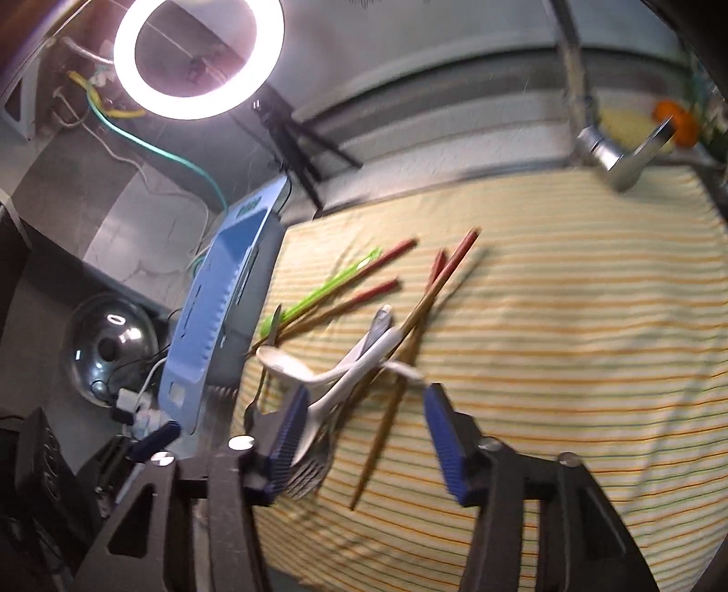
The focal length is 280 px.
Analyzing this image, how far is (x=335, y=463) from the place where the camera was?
201mm

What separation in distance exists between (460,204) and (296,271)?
7.98 inches

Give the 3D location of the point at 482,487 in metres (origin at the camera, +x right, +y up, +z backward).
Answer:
(0.032, -0.047, -0.062)

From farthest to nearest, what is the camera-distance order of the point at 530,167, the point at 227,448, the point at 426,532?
the point at 530,167
the point at 426,532
the point at 227,448

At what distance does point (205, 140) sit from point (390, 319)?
53.3 cm

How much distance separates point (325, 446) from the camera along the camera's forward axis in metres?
0.211

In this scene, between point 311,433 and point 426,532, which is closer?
point 426,532

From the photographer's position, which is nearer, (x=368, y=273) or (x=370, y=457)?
(x=370, y=457)

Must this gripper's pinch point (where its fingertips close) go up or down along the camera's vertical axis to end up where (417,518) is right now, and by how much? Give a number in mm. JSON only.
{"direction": "down", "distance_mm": 96}

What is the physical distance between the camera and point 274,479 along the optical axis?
0.067m

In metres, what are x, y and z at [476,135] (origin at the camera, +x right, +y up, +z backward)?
(0.160, 0.263, -0.321)

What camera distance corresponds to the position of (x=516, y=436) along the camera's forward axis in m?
0.140

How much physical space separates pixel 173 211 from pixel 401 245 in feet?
2.081

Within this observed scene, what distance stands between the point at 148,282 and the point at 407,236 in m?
0.607

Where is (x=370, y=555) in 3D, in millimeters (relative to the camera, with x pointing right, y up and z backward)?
(3, -171, -149)

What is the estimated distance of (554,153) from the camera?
0.239 metres

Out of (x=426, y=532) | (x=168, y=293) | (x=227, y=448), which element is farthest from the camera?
(x=168, y=293)

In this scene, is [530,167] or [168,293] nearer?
[530,167]

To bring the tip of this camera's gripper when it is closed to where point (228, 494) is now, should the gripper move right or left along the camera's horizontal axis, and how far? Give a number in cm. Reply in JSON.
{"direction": "left", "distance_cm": 3.5}

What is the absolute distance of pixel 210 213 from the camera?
645 millimetres

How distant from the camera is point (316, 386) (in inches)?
9.01

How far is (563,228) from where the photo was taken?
0.172m

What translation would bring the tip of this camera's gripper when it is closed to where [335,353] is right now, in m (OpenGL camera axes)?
(-0.028, 0.004, -0.120)

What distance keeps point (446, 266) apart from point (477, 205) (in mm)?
75

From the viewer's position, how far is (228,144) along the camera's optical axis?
0.431 meters

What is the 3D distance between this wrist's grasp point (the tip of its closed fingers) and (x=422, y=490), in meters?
0.089

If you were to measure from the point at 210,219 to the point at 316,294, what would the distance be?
0.566 meters
